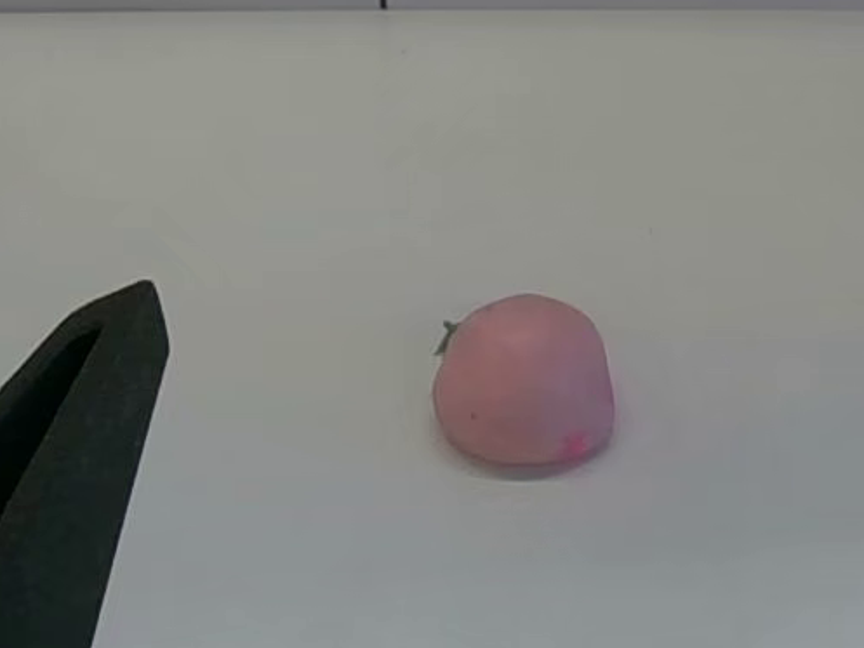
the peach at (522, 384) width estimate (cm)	6
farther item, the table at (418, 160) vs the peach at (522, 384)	table
